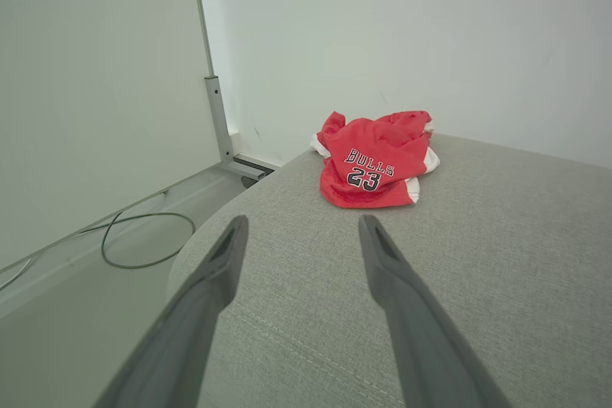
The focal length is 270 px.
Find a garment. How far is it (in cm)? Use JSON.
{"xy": [376, 152], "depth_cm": 35.3}
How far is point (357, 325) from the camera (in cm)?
22.2
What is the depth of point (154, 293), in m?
0.663
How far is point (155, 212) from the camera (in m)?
0.919
